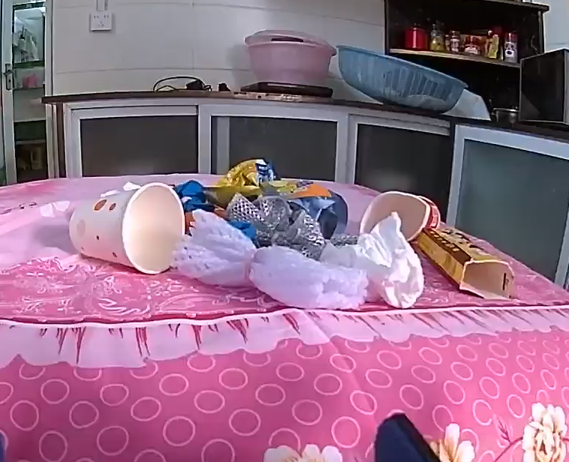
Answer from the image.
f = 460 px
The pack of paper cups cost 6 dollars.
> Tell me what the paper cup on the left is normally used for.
It is normally used for holding drinks.
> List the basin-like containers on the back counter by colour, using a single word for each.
Pink, blue
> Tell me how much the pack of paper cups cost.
The pack of paper cups cost 6 dollars.
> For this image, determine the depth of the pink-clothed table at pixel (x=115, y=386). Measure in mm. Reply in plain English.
Roughly 197 mm from the viewpoint.
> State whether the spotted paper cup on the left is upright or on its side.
On its side
